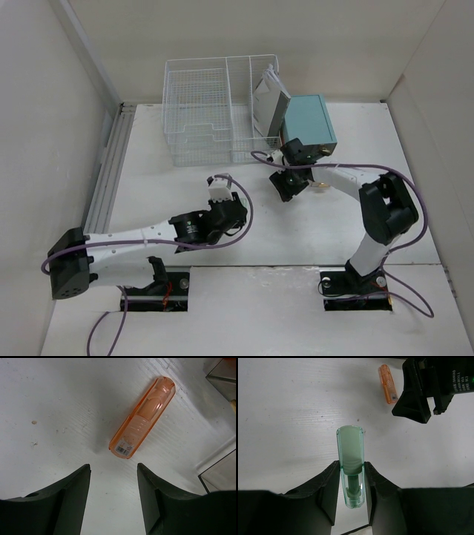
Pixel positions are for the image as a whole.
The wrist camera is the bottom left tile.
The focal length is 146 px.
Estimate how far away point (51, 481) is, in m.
0.195
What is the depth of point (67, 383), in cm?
13.0
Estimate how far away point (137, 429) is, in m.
0.136
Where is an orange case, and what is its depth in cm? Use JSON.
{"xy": [142, 417], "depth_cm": 13.1}
